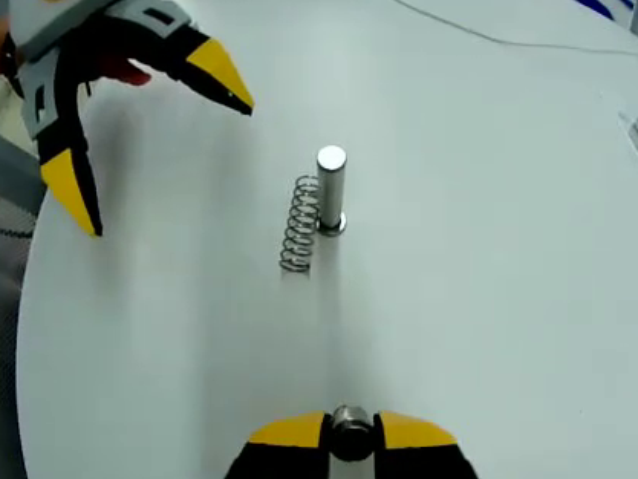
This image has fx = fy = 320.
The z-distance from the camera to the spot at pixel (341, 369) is 14.4 centimetres.
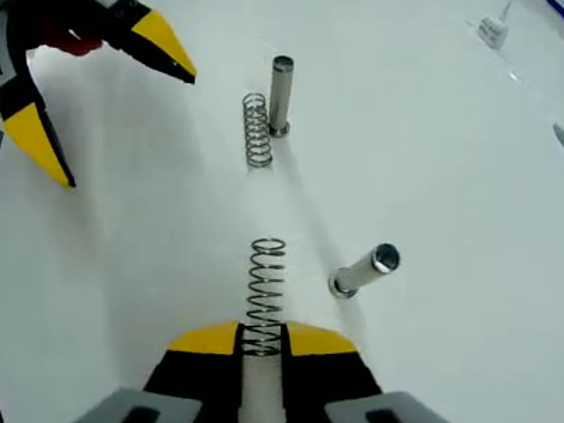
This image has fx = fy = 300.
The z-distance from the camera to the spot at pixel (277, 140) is 19.0 centimetres.
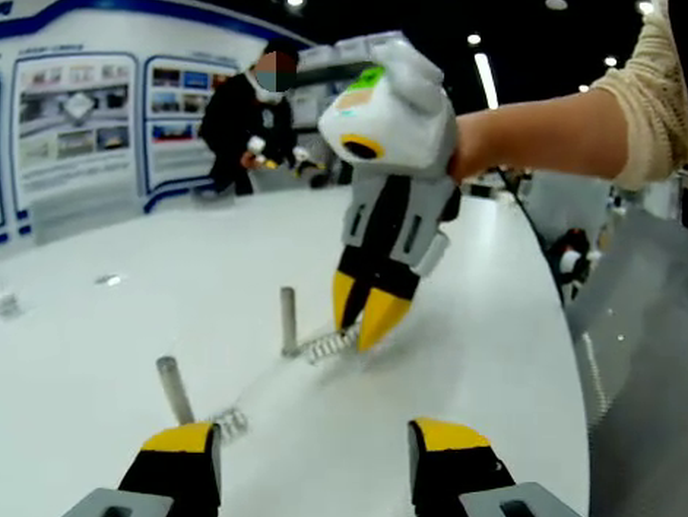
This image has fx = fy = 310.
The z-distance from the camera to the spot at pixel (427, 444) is 8.4 centimetres.
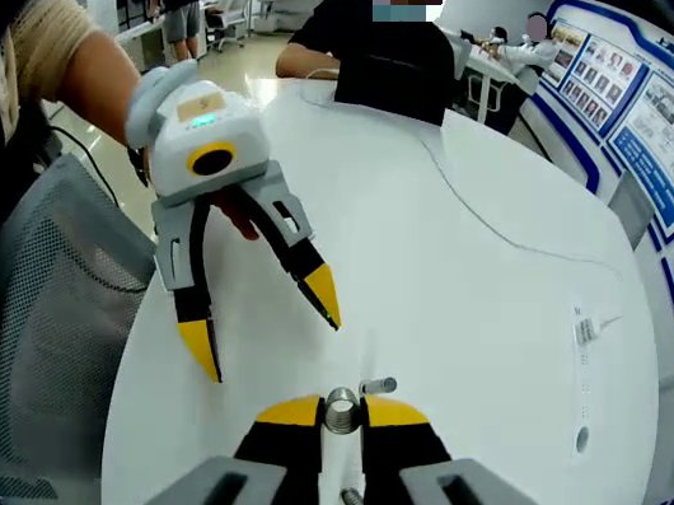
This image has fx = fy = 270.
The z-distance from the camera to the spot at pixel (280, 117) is 41.4 centimetres.
